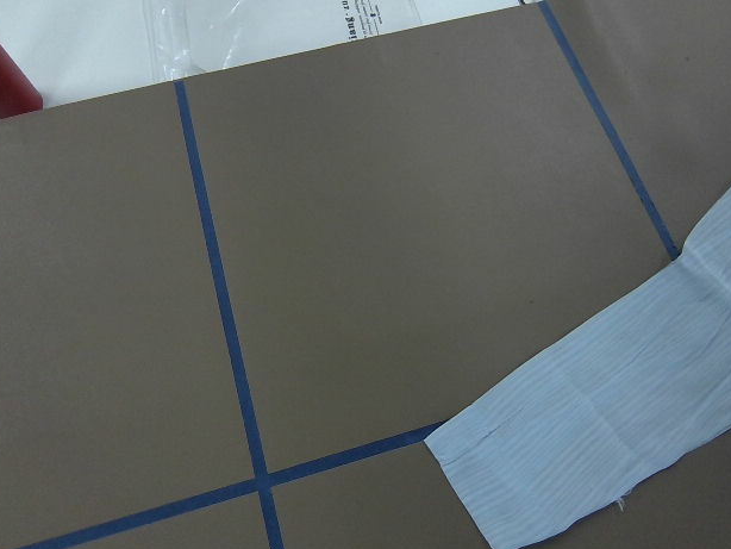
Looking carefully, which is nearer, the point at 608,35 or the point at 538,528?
the point at 538,528

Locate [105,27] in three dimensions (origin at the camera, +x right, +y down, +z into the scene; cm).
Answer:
(-33.9, -32.2, 72.2)

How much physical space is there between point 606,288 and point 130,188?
1.460 feet

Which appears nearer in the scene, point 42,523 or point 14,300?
point 42,523

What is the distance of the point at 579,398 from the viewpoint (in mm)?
454

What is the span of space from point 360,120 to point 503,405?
30.2 centimetres

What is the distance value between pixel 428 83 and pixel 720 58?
1.031 feet

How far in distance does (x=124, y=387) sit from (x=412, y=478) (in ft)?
0.80

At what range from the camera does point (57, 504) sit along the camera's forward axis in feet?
1.38

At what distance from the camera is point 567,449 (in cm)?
44.0

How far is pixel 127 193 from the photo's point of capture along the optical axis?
51.9 cm

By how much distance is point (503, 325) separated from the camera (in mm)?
477

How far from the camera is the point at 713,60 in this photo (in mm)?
584

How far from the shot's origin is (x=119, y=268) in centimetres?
49.2

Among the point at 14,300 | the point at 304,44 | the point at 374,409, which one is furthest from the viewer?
the point at 304,44

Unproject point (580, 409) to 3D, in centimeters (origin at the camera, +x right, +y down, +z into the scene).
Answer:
(17.5, 11.0, 45.1)

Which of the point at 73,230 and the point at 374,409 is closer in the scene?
the point at 374,409

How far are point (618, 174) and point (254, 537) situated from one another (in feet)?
1.49

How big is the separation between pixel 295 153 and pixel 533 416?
32.1 centimetres

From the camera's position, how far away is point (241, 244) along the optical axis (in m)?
0.50

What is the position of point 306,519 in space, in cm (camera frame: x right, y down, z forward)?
(-4.5, 18.7, 42.0)

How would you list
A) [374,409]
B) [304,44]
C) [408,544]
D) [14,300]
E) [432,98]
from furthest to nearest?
1. [304,44]
2. [432,98]
3. [14,300]
4. [374,409]
5. [408,544]

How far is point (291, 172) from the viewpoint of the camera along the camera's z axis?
529 mm
